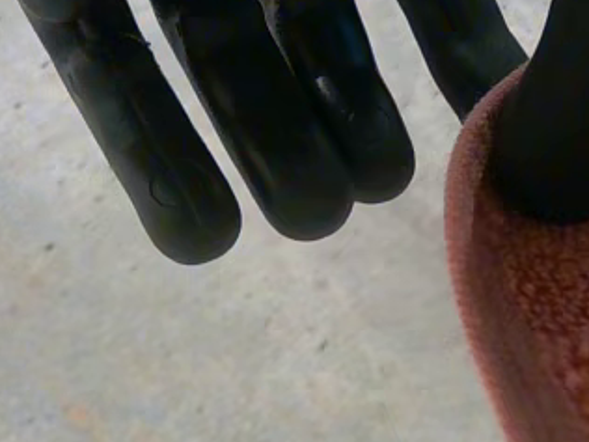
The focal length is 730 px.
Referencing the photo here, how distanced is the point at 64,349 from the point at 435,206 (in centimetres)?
39.5

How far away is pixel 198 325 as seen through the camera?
73.1 cm

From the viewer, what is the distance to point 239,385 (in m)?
0.712

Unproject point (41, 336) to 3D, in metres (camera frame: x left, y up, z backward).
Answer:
(0.240, -0.112, -0.733)

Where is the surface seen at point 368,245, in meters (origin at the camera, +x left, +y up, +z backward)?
(-0.076, -0.025, -0.750)

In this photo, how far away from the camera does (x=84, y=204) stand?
2.537 ft

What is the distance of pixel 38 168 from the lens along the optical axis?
786 millimetres

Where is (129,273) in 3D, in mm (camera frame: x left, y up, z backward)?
(161, -52, -749)

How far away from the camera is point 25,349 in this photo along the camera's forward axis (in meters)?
0.729

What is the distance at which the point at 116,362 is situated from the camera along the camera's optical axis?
0.723 m

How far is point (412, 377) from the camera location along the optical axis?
2.326ft

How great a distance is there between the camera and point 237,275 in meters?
0.744

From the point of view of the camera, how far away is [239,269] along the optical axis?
746 mm
